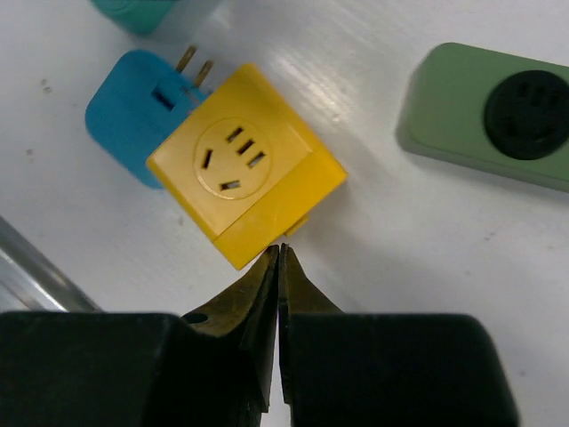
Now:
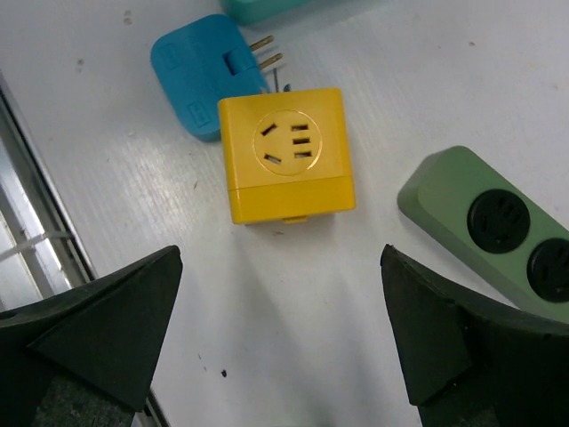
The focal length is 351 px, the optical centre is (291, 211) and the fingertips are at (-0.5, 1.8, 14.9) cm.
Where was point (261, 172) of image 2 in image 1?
[229, 204]
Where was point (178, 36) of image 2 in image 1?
[102, 96]
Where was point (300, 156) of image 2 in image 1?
[255, 163]
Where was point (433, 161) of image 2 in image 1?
[416, 79]
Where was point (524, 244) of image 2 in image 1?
out of view
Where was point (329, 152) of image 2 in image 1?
[280, 138]
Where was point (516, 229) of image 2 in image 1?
[560, 115]
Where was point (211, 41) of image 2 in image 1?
[135, 84]
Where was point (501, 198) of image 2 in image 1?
[523, 84]
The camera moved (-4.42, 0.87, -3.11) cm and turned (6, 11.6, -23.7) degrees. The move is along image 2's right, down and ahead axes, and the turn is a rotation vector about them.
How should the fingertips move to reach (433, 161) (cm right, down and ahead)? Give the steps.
Match in image 1: (416, 79)
Lens distortion: small
With the camera's turn undone = (416, 79) rotated by (-6, -11.6, 23.7) degrees = (371, 167)
Shift in x = 371 − 433 = -62 px
Pixels from centre = 371 − 291 = 80 px
Depth = (focal length × move right − pixels from centre × move ahead) / shift = (351 × (-4.42) − 80 × (-3.11)) / (-62) = (-1551.42 − (-248.8)) / (-62) = -1302.62 / (-62) = 21.0 cm
Right of the camera = (x − centre x) × depth / focal length = (433 − 291) × 21.0 / 351 = 8.5 cm
Down from the camera = (y − centre y) × depth / focal length = (161 − 211) × 21.0 / 351 = -3.0 cm
From the fingertips = (right, down, depth) − fingertips = (8.5, -3.0, 21.0) − (-0.5, 1.8, 14.9) = (9.0, -4.8, 6.1) cm
Would closing now pinch that exact spot? no
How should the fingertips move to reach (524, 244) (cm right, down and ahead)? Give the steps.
Match in image 1: out of view, so can't triangulate
Depth by eye ≈ 19.7 cm
Right of the camera ≈ 13.3 cm
Down from the camera ≈ 1.8 cm
From the fingertips = (right, down, depth) − fingertips = (13.3, 1.8, 19.7) − (-0.5, 1.8, 14.9) = (13.8, 0.0, 4.8) cm
Would closing now pinch that exact spot? no
